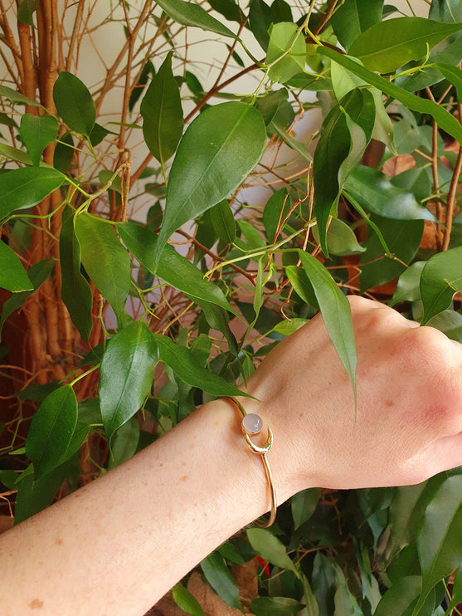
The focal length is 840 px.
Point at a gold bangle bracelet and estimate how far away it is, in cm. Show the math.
Position in the image: (253, 429)
Opposite edges: (235, 398), (271, 524)
Apparent size = √((271 − 235)² + (524 − 398)²) = 131 px
Actual size ≈ 6.0 cm
Distance = focal length × actual size / apparent size = 840 × 6.0 / 131 = 38.5 cm
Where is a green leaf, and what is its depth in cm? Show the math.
Position in the image: (339, 151)
Opposite edges: (323, 251), (361, 90)
Apparent size = √((361 − 323)² + (251 − 90)²) = 165 px
Actual size ≈ 6.7 cm
Distance = focal length × actual size / apparent size = 840 × 6.7 / 165 = 34.1 cm
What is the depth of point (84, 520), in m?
0.37
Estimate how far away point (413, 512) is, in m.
0.47
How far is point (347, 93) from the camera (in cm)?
34.7
